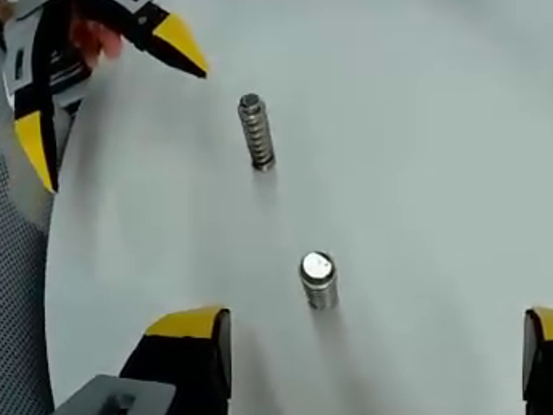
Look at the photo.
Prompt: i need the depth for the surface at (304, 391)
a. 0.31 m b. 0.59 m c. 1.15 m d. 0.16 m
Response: d. 0.16 m

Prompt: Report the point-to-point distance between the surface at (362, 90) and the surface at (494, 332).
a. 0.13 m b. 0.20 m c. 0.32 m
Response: b. 0.20 m

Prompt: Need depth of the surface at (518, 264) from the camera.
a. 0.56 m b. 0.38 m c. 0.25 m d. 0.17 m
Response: d. 0.17 m

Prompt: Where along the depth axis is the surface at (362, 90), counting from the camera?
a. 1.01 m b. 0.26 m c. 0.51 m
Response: b. 0.26 m

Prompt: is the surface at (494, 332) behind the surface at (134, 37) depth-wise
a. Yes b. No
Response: b. No

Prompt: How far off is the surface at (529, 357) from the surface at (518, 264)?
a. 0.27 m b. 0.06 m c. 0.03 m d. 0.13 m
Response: d. 0.13 m

